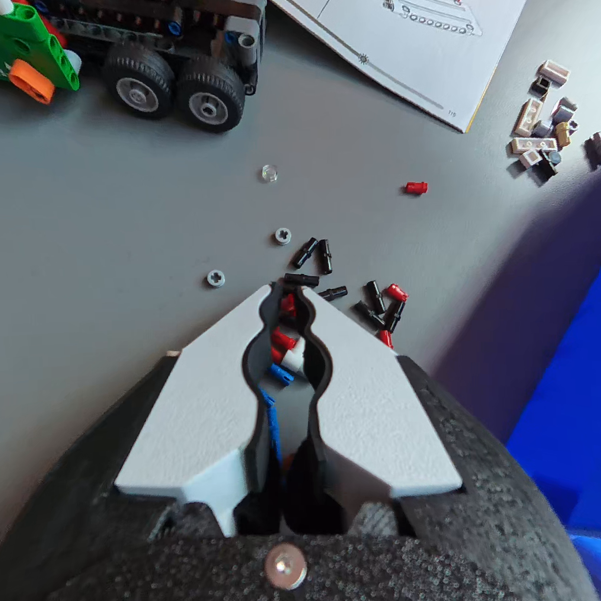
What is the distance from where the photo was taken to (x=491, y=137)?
0.666ft

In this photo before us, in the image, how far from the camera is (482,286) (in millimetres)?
178

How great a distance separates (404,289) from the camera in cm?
17.2

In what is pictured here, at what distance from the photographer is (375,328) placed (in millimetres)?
164

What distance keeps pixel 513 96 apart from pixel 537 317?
0.427 feet

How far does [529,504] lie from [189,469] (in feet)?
0.201

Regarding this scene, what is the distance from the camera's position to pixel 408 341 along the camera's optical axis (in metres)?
0.165

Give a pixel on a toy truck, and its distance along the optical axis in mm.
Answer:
[128,27], 160 mm

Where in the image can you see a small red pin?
(287,305)

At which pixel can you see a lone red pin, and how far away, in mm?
(416, 187), 183 mm

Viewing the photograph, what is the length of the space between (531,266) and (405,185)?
0.077 meters

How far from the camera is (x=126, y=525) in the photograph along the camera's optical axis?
55 millimetres

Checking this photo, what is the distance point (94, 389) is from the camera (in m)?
0.141

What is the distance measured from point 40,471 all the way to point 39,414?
2.2 cm

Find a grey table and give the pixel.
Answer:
[11, 225]

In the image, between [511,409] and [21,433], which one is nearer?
[21,433]

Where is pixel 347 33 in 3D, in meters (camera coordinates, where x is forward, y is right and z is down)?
(0.198, 0.025, -0.141)

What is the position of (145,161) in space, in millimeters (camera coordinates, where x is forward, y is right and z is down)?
(173, -75, -67)

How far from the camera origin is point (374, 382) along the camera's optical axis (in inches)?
3.38
